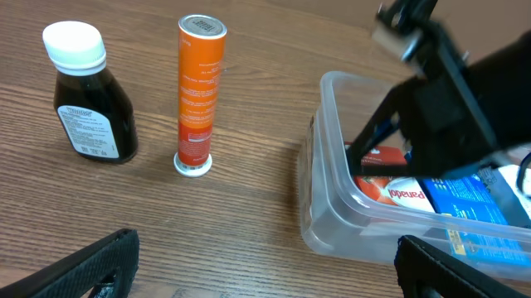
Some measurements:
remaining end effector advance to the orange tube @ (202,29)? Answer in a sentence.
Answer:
In the gripper's forward direction, the gap from the tips to the orange tube @ (202,29) measures 9.5cm.
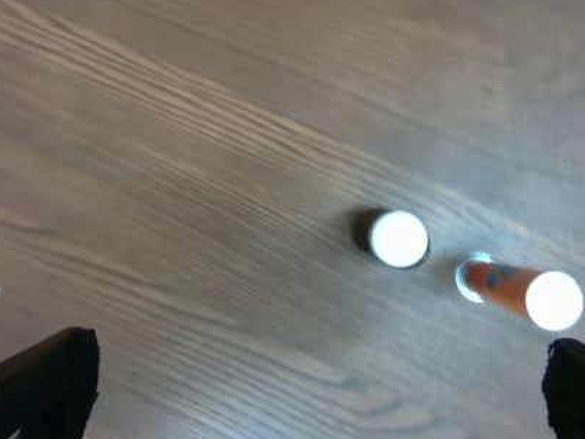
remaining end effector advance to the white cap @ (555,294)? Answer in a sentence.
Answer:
In the gripper's forward direction, the gap from the tips to the white cap @ (555,294) measures 11.0cm.
